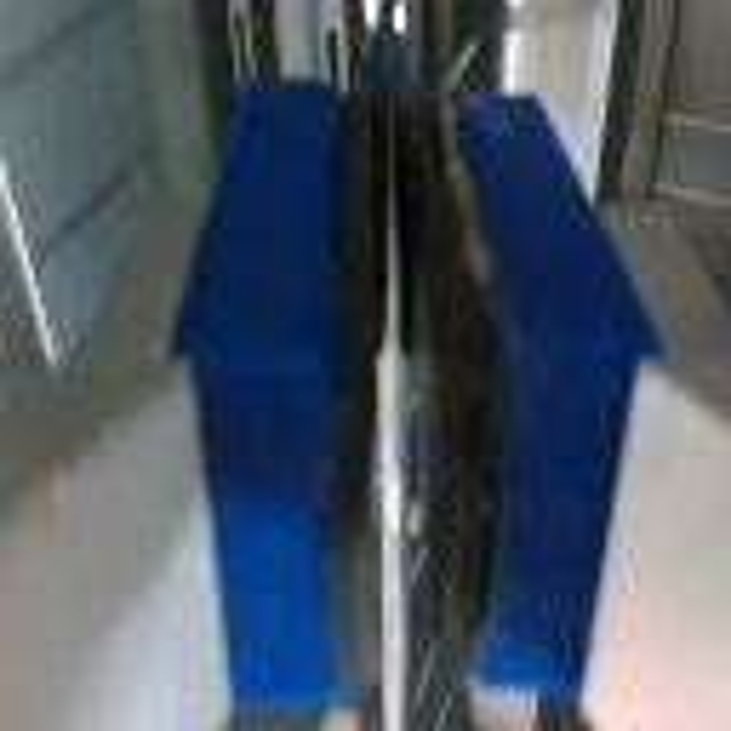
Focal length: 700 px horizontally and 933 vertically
Of the pair the point at (659, 185) and the point at (65, 271), the one farther out is the point at (659, 185).
The distance from the point at (94, 202) to the point at (111, 88) is 0.7 inches.
The point at (139, 128) is at a depth of 6.0 inches.
The point at (94, 202) has a depth from the camera of 5.5 inches.
The point at (111, 88) lies at roughly 5.6 inches from the camera.
The Euclidean distance from the point at (94, 139) to the point at (31, 254) measures 0.9 inches.
